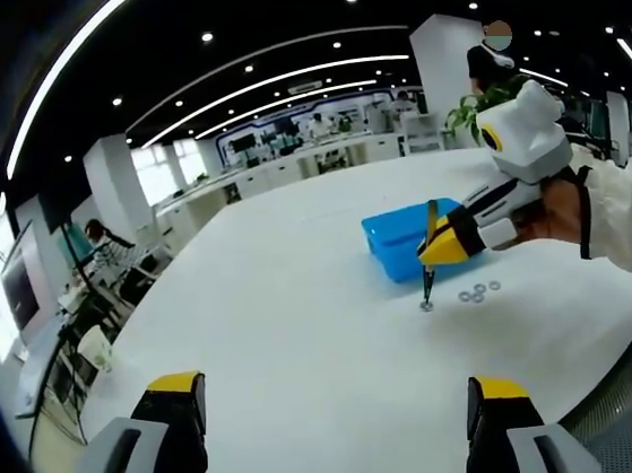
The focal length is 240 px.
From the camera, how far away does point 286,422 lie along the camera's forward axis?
0.545ft

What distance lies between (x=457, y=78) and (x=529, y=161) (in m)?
3.399

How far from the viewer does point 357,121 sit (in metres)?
5.262

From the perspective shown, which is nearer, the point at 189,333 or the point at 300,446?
the point at 300,446

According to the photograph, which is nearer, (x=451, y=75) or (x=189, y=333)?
(x=189, y=333)

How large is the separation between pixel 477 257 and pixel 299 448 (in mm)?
325

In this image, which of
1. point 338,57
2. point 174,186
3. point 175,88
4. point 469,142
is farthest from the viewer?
point 174,186

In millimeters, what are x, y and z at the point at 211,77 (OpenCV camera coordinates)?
(-1910, -2874, 3279)

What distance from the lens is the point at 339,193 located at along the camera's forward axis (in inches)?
29.28

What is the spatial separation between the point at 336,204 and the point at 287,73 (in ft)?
15.248

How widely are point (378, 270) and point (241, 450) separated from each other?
0.953 ft

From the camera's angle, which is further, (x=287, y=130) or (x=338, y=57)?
(x=287, y=130)

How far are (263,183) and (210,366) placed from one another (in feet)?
8.650

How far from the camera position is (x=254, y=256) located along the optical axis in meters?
0.502

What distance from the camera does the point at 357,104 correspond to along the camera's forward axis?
5193 mm

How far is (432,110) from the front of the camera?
3.003 m

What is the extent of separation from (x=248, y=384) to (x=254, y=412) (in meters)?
0.039

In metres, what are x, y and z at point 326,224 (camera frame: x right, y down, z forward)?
(0.023, -0.028, 0.546)

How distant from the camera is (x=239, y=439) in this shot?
15.5 cm

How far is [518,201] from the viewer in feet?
0.454

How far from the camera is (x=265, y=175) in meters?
2.689

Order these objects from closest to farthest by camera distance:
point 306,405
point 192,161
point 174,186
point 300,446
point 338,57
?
point 300,446, point 306,405, point 338,57, point 174,186, point 192,161

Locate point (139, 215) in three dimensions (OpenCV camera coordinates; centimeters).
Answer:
(-304.5, -45.9, 329.1)
